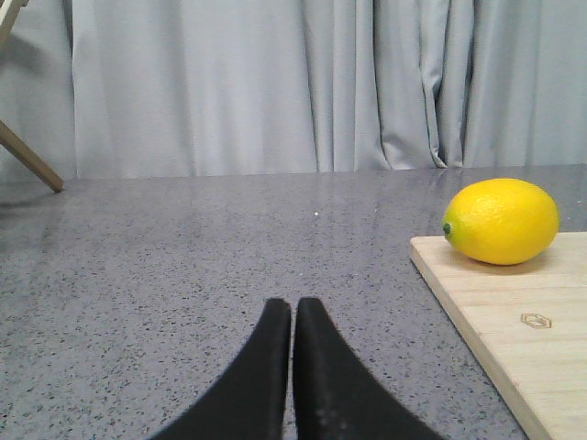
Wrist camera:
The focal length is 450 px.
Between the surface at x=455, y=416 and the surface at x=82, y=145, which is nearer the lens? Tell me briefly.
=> Looks like the surface at x=455, y=416.
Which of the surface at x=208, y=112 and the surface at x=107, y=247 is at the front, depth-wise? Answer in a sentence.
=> The surface at x=107, y=247 is in front.
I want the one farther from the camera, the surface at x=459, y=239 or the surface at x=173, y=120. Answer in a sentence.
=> The surface at x=173, y=120 sits farther back.
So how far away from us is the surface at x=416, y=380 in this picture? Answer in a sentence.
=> It's roughly 0.251 meters from the lens.
